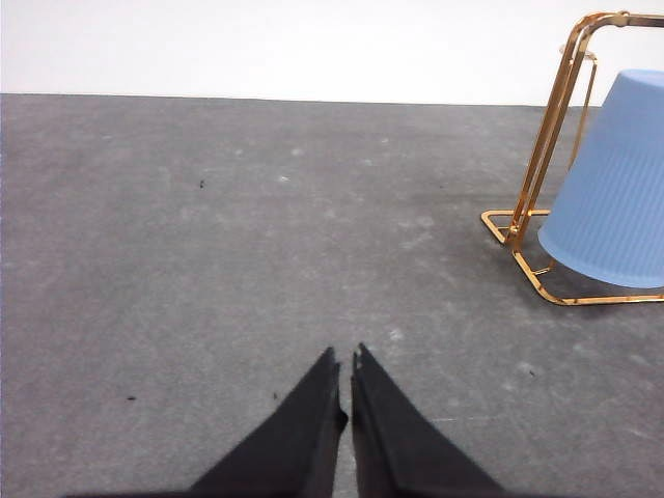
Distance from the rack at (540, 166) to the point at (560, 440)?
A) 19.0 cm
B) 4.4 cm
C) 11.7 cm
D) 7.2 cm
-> A
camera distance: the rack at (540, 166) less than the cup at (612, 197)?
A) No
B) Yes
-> A
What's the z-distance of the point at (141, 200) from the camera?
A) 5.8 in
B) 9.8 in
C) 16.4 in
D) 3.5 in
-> C
